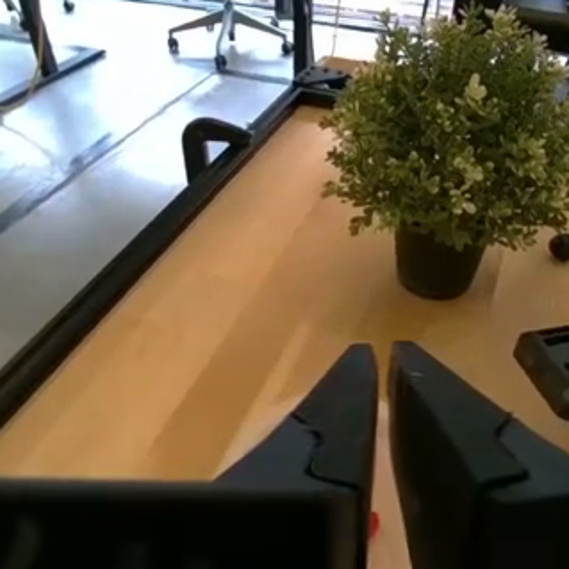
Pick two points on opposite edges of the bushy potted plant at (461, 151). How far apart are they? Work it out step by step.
True span ~ 16.0 cm
Opposite edges: (374, 55), (535, 232)
Span in the image = sqrt((535 - 374)**2 + (232 - 55)**2) = 239 px
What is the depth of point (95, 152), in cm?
227.8
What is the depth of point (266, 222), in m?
0.559
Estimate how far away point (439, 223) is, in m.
0.375
